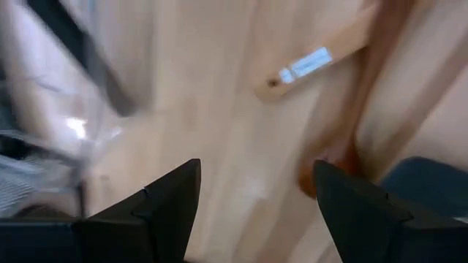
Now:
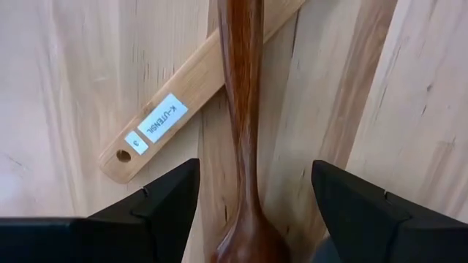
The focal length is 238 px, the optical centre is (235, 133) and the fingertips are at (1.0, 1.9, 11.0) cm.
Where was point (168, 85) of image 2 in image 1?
[324, 41]
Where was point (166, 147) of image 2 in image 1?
[306, 82]
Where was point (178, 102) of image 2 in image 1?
[327, 53]
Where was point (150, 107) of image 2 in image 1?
[305, 53]
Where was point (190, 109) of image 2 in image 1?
[333, 60]
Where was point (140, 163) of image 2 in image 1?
[283, 90]
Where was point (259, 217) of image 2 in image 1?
[350, 143]
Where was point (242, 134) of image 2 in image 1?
[365, 81]
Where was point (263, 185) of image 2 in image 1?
[359, 122]
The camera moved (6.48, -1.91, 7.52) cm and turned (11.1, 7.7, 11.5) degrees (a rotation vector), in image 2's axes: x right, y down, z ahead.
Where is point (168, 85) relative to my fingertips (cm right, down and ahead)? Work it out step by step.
In image 1: (324, 41)
Lens distortion: small
Corrected for the turn = (324, 41) rotated by (-11.1, -7.7, -11.5) degrees = (272, 82)
Shift in x = 272 - 168 = 104 px
Pixels from centre = 272 - 235 = 37 px
Depth = (focal length * move right - pixels from centre * move ahead) / shift = (238 * 6.48 - 37 * 7.52) / 104 = (1542.24 - 278.24) / 104 = 1264 / 104 = 12.2 cm
Right of the camera = (x - centre x) * depth / focal length = (168 - 235) * 12.2 / 238 = -3.4 cm
Down from the camera = (y - centre y) * depth / focal length = (85 - 133) * 12.2 / 238 = -2.5 cm
Offset = (right, down, depth) - fingertips = (-3.4, -2.5, 12.2) - (1.0, 1.9, 11.0) = (-4.4, -4.4, 1.2) cm
Between the fingers? no
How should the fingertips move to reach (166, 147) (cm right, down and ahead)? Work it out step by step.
In image 1: (306, 82)
Lens distortion: small
Corrected for the turn = (306, 82) rotated by (-11.1, -7.7, -11.5) degrees = (265, 120)
Shift in x = 265 - 166 = 99 px
Pixels from centre = 265 - 235 = 30 px
Depth = (focal length * move right - pixels from centre * move ahead) / shift = (238 * 6.48 - 30 * 7.52) / 99 = (1542.24 - 225.6) / 99 = 1316.64 / 99 = 13.3 cm
Right of the camera = (x - centre x) * depth / focal length = (166 - 235) * 13.3 / 238 = -3.9 cm
Down from the camera = (y - centre y) * depth / focal length = (147 - 133) * 13.3 / 238 = 0.8 cm
Offset = (right, down, depth) - fingertips = (-3.9, 0.8, 13.3) - (1.0, 1.9, 11.0) = (-4.9, -1.1, 2.3) cm
Between the fingers? no
